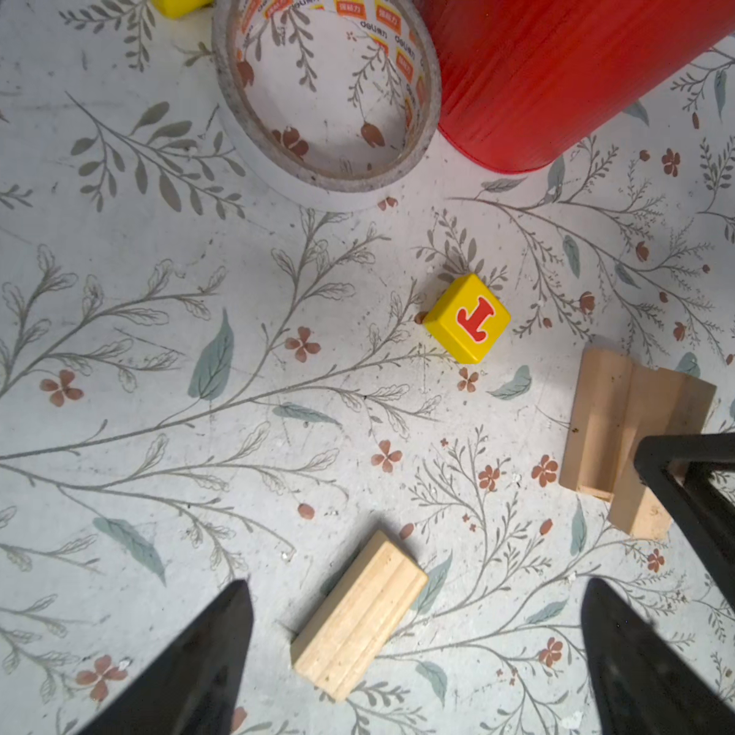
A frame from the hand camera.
1. Depth estimate for the loose plank, please. (Unit: millimetres) Just the number.
180
2. For a 72 mm opening, is the loose plank narrow enough? Return a boolean.
True
